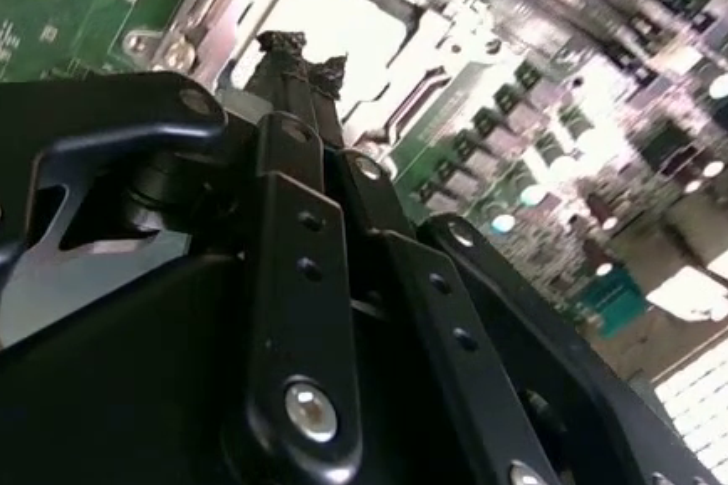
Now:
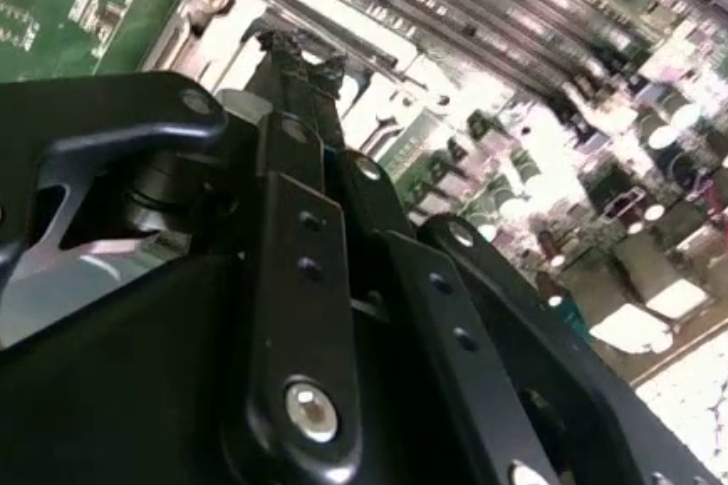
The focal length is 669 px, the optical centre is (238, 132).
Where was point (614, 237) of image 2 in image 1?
[668, 199]
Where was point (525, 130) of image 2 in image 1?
[577, 81]
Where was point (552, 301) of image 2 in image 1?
[601, 270]
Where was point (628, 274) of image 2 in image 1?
[684, 237]
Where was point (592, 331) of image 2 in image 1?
[649, 298]
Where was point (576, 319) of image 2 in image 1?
[626, 289]
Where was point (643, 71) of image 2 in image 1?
[708, 9]
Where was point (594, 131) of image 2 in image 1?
[655, 76]
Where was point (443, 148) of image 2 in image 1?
[490, 103]
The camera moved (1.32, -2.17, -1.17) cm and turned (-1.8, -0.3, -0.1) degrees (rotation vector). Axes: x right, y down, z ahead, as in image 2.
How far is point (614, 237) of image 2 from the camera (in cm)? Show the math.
In image 1: (668, 199)
Lens distortion: small
Without the rotation = (668, 199) rotated by (1.8, 0.3, 0.1) degrees = (672, 179)
Parallax in x = 672 - 614 = 58 px
Pixels from centre = 672 - 238 = 434 px
Depth = (focal length * move right - pixels from centre * move ahead) / parallax = (669 * 1.32 - 434 * (-1.17)) / 58 = (883.08 - (-507.78)) / 58 = 1390.86 / 58 = 24.0 cm
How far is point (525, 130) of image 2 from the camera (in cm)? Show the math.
In image 1: (577, 81)
Lens distortion: small
Without the rotation = (577, 81) rotated by (1.8, 0.3, 0.1) degrees = (583, 60)
Parallax in y = 60 - 130 = -70 px
Pixels from centre = 60 - 132 = -72 px
Depth = (focal length * move down - pixels from centre * move ahead) / parallax = (669 * (-2.17) - (-72) * (-1.17)) / (-70) = (-1451.73 - 84.24) / (-70) = -1535.97 / (-70) = 21.9 cm
